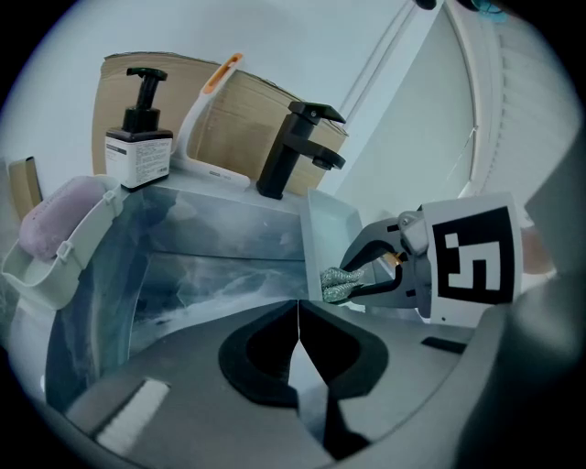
(1) Tell me the distance from the viewpoint to the scrubber at x=341, y=285. Answer in a sentence.
Solution: It's about 17.7 centimeters away.
(2) Is the point at x=392, y=288 or the point at x=415, y=242 the nearer one? Tell me briefly.
Solution: The point at x=415, y=242.
(3) Please report the distance between the lens and the black faucet at x=298, y=147. Tell me briefly.
Solution: 15.9 centimeters or so.
(4) What's the range from the camera to the point at x=388, y=268? Tell me briefly.
Solution: Somewhere near 25.7 centimeters.
(5) Please compute the straight-line distance between the scrubber at x=341, y=285 and the black faucet at x=298, y=147. Tell me briefly.
Solution: approx 19.0 centimeters
(6) How far is the point at x=376, y=125 from where the picture was taken? Tell me briefly.
Solution: About 31.7 centimeters from the camera.
(7) If I drew a straight line from the point at x=388, y=268 to the point at x=389, y=168, how long would it be? Tell me briefly.
Solution: 78.2 centimeters
(8) What distance separates the point at x=384, y=299 from the camera? Answer in a sentence.
Solution: I'd estimate 13.5 centimeters.
